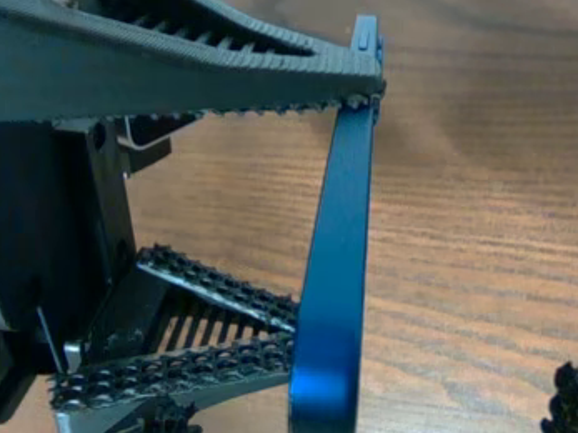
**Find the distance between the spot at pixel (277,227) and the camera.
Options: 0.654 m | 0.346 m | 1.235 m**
0.346 m

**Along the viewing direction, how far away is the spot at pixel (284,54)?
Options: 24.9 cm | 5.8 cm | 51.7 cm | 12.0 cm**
12.0 cm

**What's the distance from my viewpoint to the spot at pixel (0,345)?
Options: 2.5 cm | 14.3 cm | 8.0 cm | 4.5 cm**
14.3 cm

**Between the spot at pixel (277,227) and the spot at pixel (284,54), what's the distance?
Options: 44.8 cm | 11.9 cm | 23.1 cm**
23.1 cm

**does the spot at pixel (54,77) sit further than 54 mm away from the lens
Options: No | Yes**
Yes

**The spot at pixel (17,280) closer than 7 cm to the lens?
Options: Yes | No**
No

